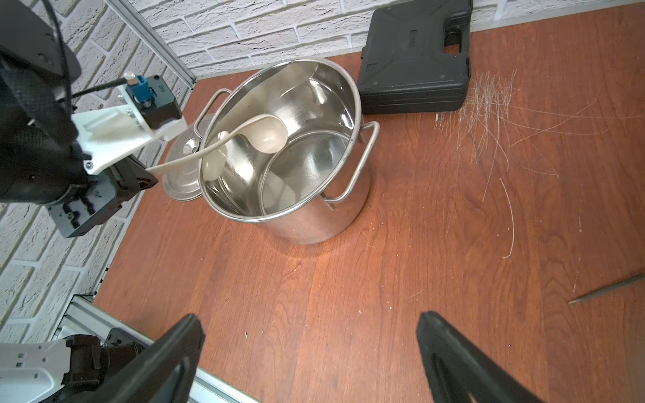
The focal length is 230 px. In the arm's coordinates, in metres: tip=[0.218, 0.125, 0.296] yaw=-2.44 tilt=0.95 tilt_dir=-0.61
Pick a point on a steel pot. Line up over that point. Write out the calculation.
Steel pot: pixel (296, 190)
Where the gripper would land: (377, 317)
Gap right in the image ≈ -0.137 m
Gap up in the image ≈ 0.217 m
Image right, in the arm's axes = (cos(yaw), sin(yaw)) = (cos(-2.44), sin(-2.44)) = (-0.764, -0.645)
Image up, in the arm's axes = (-sin(yaw), cos(yaw)) = (0.645, -0.764)
Move = gap right × image right + gap up × image up = -0.137 × (-0.764, -0.645) + 0.217 × (0.645, -0.764) = (0.245, -0.077) m
New position = tip + move = (0.218, 0.125) + (0.245, -0.077) = (0.463, 0.048) m
Distance to move = √(0.245² + (-0.077)²) = 0.257 m
Lined up to begin with (within 0.02 m)? 0.257 ≥ 0.02, so no
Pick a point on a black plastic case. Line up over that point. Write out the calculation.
Black plastic case: pixel (411, 77)
Where the gripper would land: (377, 317)
Gap right in the image ≈ 0.104 m
Gap up in the image ≈ 0.359 m
Image right, in the arm's axes = (cos(yaw), sin(yaw)) = (cos(-2.44), sin(-2.44)) = (-0.764, -0.645)
Image up, in the arm's axes = (-sin(yaw), cos(yaw)) = (0.645, -0.764)
Move = gap right × image right + gap up × image up = 0.104 × (-0.764, -0.645) + 0.359 × (0.645, -0.764) = (0.152, -0.341) m
New position = tip + move = (0.218, 0.125) + (0.152, -0.341) = (0.370, -0.216) m
Distance to move = √(0.152² + (-0.341)²) = 0.373 m
Lined up to begin with (within 0.02 m)? 0.373 ≥ 0.02, so no
